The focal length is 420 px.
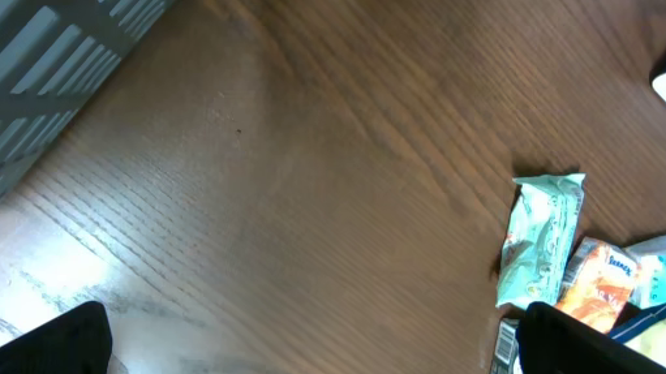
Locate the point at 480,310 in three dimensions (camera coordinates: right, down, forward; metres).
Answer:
(0.126, 0.106, 0.371)

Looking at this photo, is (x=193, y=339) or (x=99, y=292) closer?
(x=99, y=292)

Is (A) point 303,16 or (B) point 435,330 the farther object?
(B) point 435,330

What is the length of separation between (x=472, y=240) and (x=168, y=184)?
0.24 metres

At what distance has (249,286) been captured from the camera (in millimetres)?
311

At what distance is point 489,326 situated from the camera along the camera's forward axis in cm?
37.6

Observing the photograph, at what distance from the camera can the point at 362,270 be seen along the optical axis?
33.5 cm

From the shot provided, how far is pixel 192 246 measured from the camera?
0.968 feet

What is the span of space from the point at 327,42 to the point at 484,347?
0.948ft

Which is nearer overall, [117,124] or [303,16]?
[117,124]

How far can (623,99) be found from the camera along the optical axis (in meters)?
0.38

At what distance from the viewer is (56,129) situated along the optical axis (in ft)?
0.72

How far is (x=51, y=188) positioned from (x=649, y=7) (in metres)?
0.50

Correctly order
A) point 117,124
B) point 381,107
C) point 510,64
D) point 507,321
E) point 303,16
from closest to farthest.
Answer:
point 117,124 < point 303,16 < point 381,107 < point 510,64 < point 507,321

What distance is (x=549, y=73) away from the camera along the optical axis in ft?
1.18

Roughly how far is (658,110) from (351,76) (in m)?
0.30

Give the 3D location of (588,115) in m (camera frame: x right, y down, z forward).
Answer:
(0.221, -0.062, 0.375)

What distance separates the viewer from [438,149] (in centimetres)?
33.9

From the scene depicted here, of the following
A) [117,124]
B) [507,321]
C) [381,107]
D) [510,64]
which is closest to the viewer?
[117,124]

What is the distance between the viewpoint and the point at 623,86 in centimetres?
38.1

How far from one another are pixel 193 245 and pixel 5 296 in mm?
124

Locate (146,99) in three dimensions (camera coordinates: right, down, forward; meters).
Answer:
(-0.124, -0.058, 0.273)

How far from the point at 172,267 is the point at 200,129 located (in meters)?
0.10
